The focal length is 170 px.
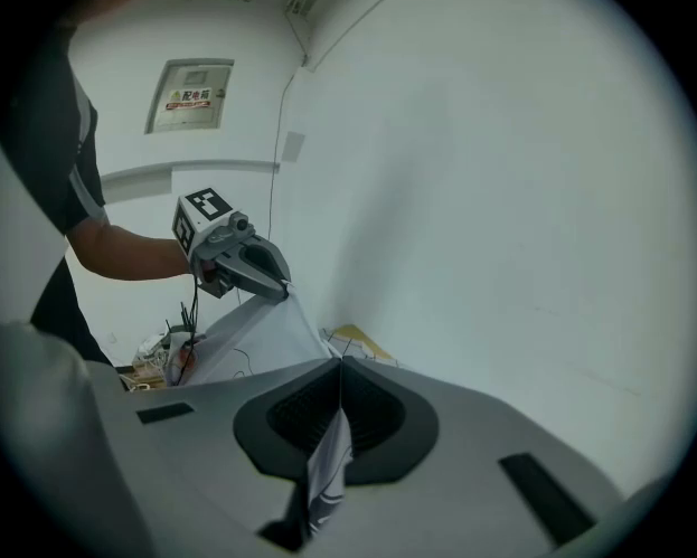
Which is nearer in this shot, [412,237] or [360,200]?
[412,237]

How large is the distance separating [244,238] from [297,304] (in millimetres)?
133

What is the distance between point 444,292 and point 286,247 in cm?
98.3

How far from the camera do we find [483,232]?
26.2 centimetres

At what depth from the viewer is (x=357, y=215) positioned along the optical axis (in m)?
0.535

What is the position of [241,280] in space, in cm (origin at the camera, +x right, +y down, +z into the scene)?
(-13.9, 0.2, 19.7)

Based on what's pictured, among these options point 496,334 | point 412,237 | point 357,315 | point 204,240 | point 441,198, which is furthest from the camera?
point 357,315

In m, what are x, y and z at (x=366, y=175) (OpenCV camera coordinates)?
(0.057, -0.326, 0.477)

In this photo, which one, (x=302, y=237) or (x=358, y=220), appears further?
(x=302, y=237)

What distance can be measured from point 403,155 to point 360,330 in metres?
0.557

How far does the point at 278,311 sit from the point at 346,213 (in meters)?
0.474

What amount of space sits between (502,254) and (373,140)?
1.550 feet

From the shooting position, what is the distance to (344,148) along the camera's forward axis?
53.3 centimetres

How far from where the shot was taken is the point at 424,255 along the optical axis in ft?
1.237

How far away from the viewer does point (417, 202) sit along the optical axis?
0.367 metres

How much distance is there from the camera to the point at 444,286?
34.4cm

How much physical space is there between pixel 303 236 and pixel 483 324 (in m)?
0.840

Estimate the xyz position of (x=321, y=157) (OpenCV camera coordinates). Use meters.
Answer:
(-0.119, -0.548, 0.653)

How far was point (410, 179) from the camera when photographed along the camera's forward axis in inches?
14.55

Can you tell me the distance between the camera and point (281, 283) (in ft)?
0.684

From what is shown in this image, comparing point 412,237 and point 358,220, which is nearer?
point 412,237

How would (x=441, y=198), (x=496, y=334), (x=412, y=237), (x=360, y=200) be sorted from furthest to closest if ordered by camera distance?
(x=360, y=200)
(x=412, y=237)
(x=441, y=198)
(x=496, y=334)

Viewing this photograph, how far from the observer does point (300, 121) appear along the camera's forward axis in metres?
0.746
